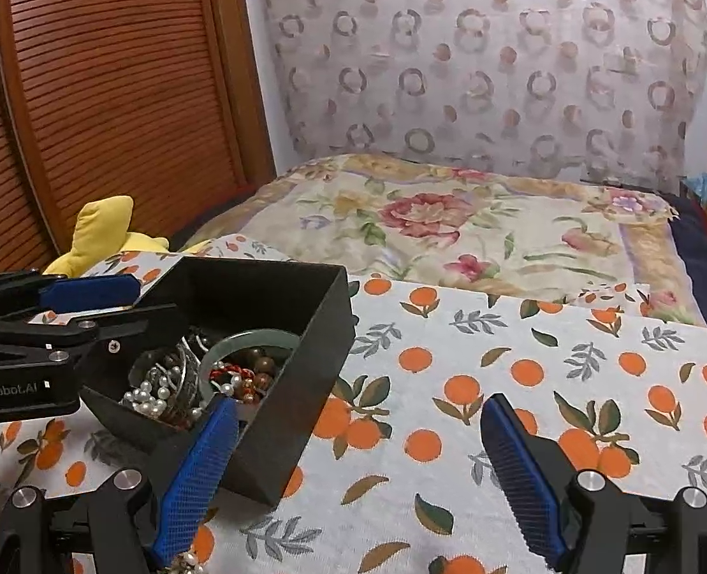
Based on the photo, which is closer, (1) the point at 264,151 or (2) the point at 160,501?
(2) the point at 160,501

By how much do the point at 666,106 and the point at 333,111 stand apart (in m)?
1.783

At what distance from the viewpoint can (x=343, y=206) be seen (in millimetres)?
1143

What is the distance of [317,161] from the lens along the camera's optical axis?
1.391 metres

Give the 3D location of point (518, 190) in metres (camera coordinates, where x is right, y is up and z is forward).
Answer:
(0.516, 0.306, 1.133)

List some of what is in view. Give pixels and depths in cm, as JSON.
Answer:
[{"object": "box", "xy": [297, 316], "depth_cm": 25.2}]

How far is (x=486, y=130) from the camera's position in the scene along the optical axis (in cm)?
180.5

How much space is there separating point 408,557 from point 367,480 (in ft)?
0.151

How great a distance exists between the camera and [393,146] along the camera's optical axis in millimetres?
2053

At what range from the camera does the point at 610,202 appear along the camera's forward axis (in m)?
1.014

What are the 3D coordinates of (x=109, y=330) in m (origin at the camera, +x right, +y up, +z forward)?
(-0.096, -0.016, 0.132)

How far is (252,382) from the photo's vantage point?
215 mm

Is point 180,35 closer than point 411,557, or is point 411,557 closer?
point 411,557

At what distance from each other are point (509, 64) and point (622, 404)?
74.56 inches

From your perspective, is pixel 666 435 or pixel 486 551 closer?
pixel 486 551

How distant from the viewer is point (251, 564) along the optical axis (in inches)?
5.62

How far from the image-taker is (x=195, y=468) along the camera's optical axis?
80 mm

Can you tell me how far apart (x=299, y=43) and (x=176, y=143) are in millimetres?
1276
